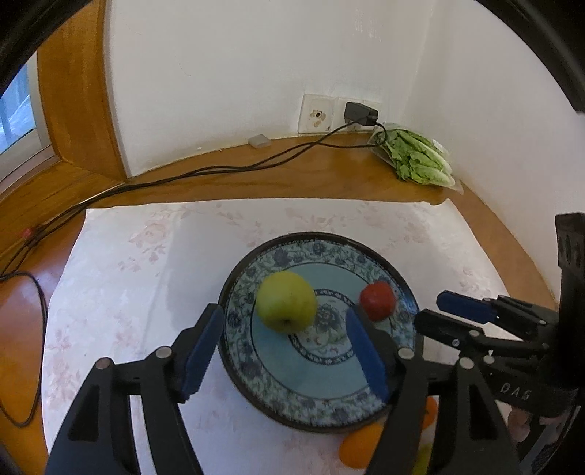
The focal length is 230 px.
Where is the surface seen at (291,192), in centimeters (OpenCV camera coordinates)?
(1.1, -7.8, 29.7)

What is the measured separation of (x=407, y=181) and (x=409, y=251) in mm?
208

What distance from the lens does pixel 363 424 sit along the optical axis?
0.112 meters

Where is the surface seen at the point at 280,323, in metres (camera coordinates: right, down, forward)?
(-0.002, 0.050, 0.146)

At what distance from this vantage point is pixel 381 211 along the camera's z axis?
29.1cm

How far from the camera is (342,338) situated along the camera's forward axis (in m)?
0.169

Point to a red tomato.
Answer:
[377,300]

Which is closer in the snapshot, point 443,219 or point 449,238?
point 449,238

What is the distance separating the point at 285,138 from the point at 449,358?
44.2 cm

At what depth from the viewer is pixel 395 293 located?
19.4cm

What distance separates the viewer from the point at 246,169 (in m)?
0.315

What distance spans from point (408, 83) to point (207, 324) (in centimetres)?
75.2

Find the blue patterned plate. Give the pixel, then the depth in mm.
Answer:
(318, 409), 126 mm

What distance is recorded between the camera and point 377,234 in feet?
0.849

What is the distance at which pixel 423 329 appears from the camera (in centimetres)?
12.9

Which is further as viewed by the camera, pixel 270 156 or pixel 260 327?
pixel 270 156

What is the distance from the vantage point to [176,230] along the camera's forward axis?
22.2 centimetres

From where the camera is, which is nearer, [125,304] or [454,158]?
[125,304]

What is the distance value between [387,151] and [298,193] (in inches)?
9.11

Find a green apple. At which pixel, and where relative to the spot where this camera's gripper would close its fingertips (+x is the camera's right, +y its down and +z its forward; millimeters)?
[286,301], offset (2, -1, 13)
